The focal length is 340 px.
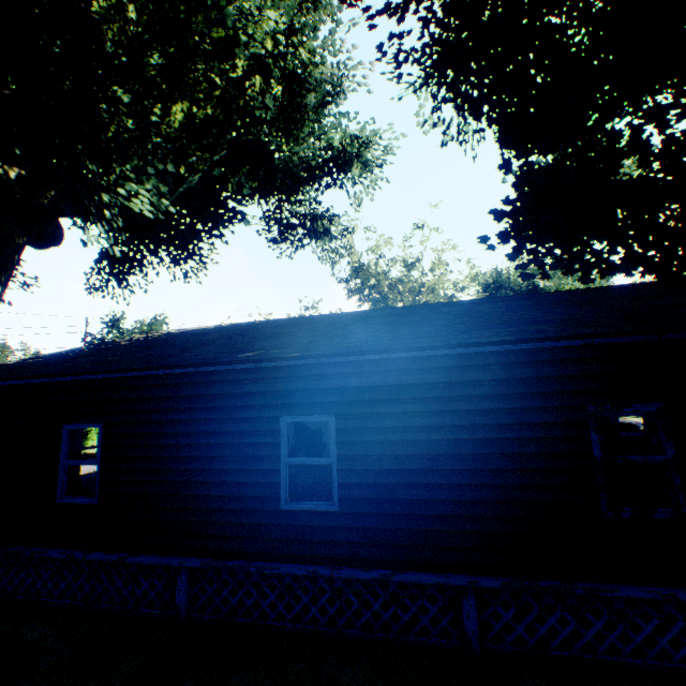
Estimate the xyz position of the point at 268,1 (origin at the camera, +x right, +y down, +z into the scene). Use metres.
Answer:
(-3.20, -14.64, 14.71)

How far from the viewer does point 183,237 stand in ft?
89.9

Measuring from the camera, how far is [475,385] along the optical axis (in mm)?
5656

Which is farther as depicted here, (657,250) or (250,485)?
(657,250)

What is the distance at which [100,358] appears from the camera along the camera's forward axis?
7301 mm

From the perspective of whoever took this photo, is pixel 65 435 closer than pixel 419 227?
Yes

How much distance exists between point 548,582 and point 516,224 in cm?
872

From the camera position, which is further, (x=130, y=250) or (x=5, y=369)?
(x=130, y=250)

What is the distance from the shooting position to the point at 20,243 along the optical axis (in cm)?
1549

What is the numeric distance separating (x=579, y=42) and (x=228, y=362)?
11992 millimetres

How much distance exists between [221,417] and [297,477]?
293 inches

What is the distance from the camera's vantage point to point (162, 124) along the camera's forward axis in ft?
38.7

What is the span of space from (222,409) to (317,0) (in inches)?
520

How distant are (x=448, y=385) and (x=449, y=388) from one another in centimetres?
6

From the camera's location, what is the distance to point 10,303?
21.9 metres

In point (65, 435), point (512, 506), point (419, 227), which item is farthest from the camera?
point (419, 227)

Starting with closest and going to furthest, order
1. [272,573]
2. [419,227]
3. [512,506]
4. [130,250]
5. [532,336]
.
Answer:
[532,336] → [512,506] → [272,573] → [419,227] → [130,250]

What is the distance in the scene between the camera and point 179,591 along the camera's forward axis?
6.26m

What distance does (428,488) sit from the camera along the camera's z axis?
220 inches

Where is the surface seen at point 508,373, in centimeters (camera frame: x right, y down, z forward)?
(269, 50, 557)

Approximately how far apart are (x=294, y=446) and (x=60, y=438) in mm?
10211

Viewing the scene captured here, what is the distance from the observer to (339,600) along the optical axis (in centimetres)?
570

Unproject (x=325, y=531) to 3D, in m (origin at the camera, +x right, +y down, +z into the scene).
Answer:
(-0.30, 3.20, 5.84)
